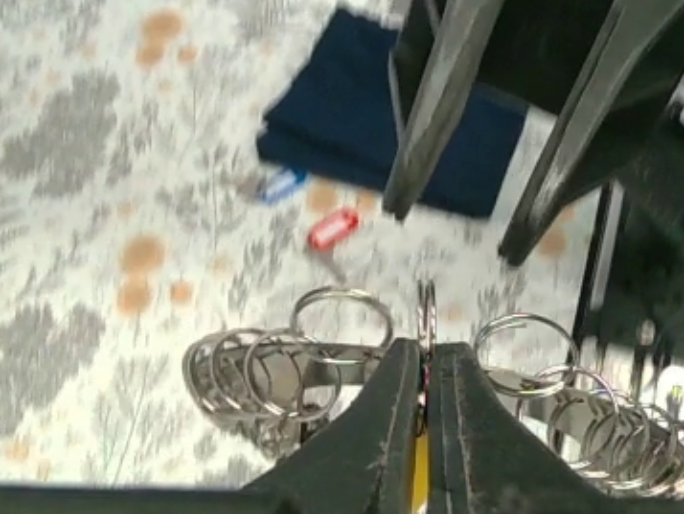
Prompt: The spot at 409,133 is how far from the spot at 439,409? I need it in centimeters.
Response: Somewhere around 6.6 cm.

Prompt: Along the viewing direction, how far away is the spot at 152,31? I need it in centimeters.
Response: Looks like 80.5 cm.

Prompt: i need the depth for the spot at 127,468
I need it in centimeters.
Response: It's about 56.8 cm away.

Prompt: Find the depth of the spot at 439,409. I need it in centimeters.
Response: Approximately 10.3 cm.

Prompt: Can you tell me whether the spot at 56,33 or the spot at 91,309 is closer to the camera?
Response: The spot at 91,309.

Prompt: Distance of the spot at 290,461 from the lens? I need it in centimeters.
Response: It's 8.6 cm away.

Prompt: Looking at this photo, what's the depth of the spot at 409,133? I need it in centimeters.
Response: The spot at 409,133 sits about 15.1 cm away.

